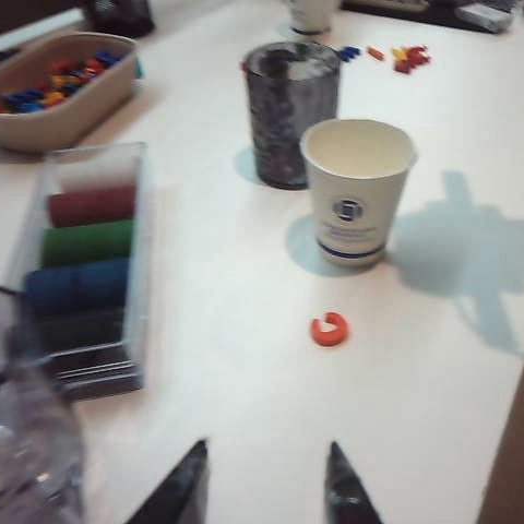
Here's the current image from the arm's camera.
How far is the paper cup at x=360, y=161 laterally from where the fingertips are? Measure in meters. Answer in a sentence.
Answer: The left/right gap between the gripper fingers and the paper cup at x=360, y=161 measures 0.04 metres to the right.
Is the dark translucent cup at x=304, y=104 still farther away than 0.5 metres along the line the tool tip is pointing?
Answer: No.
After going 0.16 metres forward, am I still short of the paper cup at x=360, y=161?
Answer: Yes.
